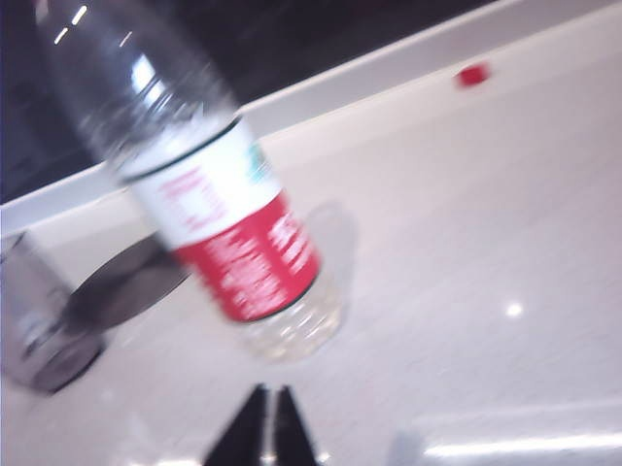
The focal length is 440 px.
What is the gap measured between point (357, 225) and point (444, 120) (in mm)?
176

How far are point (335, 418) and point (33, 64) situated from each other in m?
0.725

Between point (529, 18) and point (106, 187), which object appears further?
point (106, 187)

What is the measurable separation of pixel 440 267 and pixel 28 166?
78.7 cm

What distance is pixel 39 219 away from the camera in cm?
81.6

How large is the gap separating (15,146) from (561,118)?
821 millimetres

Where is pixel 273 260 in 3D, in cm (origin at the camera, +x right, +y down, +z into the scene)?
(-2.1, 1.4, 21.2)

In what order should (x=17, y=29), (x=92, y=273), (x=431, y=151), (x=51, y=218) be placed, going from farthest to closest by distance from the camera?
1. (x=51, y=218)
2. (x=17, y=29)
3. (x=92, y=273)
4. (x=431, y=151)

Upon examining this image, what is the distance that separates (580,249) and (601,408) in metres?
0.092

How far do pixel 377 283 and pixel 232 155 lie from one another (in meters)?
0.129

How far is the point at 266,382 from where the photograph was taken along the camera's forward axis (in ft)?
0.799

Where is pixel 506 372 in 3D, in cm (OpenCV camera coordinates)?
(8.1, 6.0, 18.8)

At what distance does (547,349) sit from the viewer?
18.9 centimetres

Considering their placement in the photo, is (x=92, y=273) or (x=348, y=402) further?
(x=92, y=273)

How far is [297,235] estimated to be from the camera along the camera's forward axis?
22.5 centimetres

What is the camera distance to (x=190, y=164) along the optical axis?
18.5 centimetres

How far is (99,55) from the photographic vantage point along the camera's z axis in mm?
172

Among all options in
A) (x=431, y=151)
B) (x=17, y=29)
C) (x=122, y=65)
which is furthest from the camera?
(x=17, y=29)

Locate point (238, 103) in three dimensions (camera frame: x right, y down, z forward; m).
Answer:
(-0.116, -0.191, 0.657)

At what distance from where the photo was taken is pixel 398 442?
0.183 metres

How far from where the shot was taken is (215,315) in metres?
0.323

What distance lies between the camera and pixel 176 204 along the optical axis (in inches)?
7.54

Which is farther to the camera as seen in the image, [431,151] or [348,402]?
[431,151]
